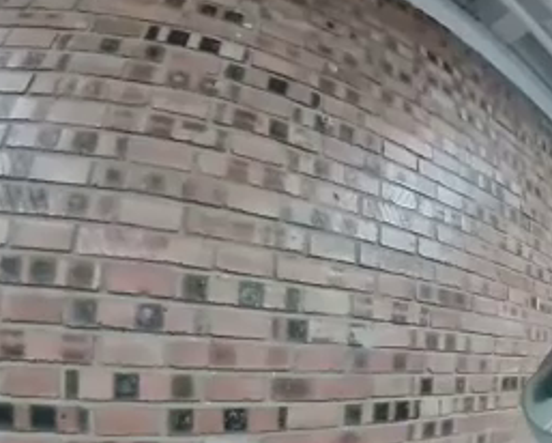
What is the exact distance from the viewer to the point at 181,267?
588mm

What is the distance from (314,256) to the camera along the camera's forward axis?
67.8 cm

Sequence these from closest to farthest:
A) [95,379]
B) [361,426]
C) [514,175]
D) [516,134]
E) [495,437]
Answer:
[95,379]
[361,426]
[495,437]
[514,175]
[516,134]

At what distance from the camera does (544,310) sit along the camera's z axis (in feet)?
3.101

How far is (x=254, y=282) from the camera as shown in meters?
0.620

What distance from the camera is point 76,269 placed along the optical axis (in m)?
0.533

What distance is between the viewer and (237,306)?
594 mm

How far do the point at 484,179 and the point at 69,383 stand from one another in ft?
3.988

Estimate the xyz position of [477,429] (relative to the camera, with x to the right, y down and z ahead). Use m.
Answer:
(0.579, 0.568, 0.680)

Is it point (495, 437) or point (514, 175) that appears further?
point (514, 175)

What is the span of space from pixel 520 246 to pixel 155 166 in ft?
3.718

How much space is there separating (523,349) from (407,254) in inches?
23.97

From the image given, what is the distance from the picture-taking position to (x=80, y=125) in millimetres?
617

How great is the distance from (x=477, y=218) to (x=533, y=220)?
391mm

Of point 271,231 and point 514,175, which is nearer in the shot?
point 271,231

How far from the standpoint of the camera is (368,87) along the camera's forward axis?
893mm

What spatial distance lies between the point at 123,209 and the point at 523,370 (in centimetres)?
122.4

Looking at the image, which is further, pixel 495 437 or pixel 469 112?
pixel 469 112

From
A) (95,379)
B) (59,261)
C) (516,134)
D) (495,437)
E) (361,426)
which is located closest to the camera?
(95,379)

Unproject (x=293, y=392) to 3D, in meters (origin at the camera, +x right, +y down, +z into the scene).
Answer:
(0.023, 0.323, 0.568)

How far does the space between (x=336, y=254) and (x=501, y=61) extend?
4.342 feet

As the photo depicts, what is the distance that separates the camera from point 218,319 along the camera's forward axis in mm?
576

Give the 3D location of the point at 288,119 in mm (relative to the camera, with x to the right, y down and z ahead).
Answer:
(24, -228, 767)
